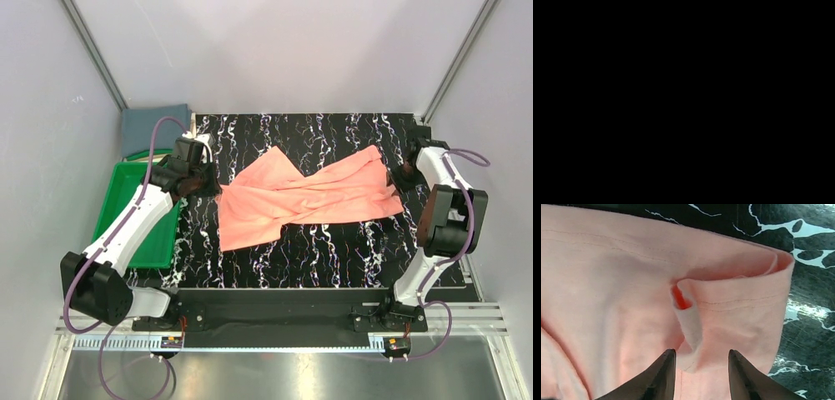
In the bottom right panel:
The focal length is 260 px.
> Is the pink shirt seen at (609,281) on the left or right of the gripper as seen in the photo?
With the gripper as reference, the pink shirt seen at (609,281) sits to the left.
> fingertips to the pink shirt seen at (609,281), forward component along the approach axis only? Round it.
The fingertips would draw even with the pink shirt seen at (609,281) after a forward move of 6 centimeters.
